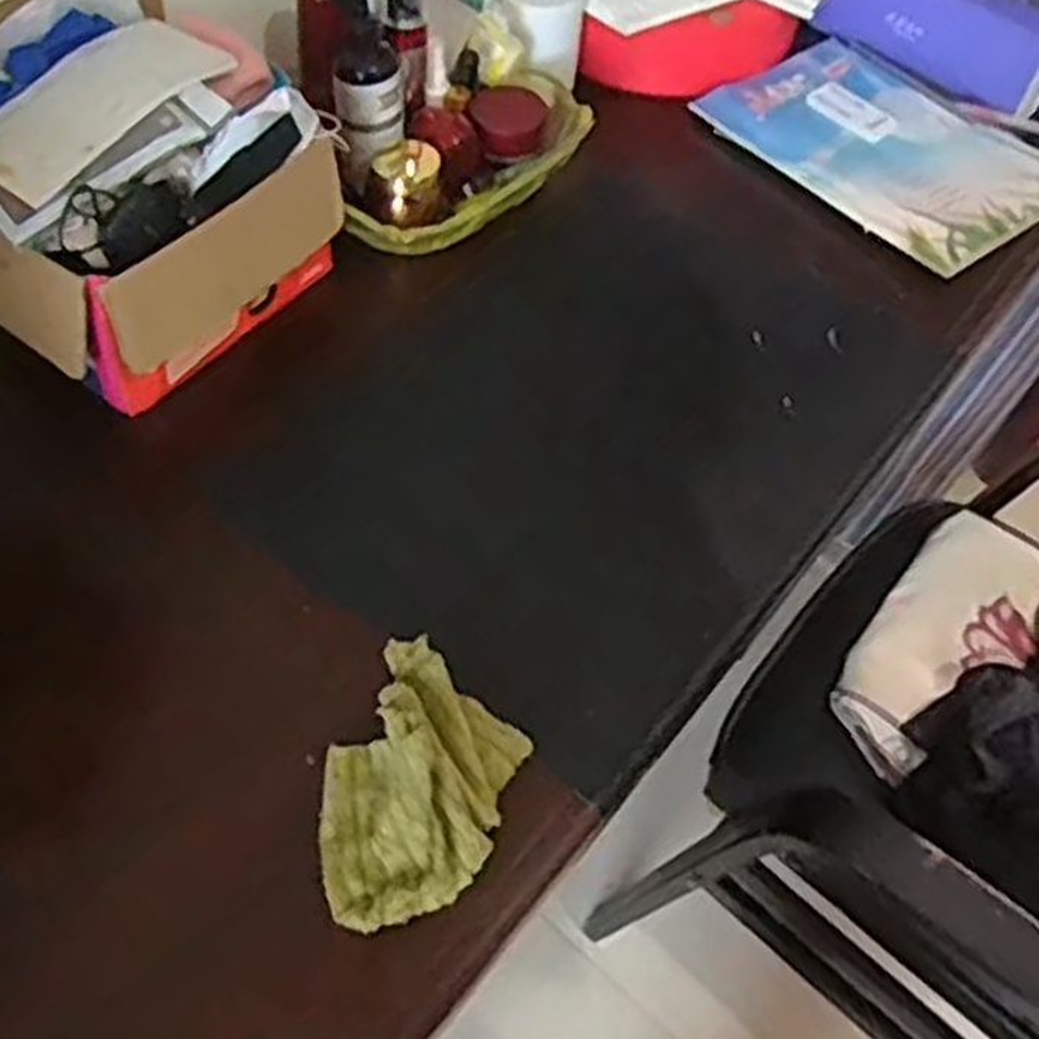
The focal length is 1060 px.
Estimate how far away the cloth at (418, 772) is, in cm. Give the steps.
Edges: (468, 695), (339, 925)
True size ~ 15.0 cm
Apparent size = sqrt((468 - 339)**2 + (925 - 695)**2) = 264 px
Depth = focal length * true size / apparent size = 1060 * 15.0 / 264 = 60.2 cm
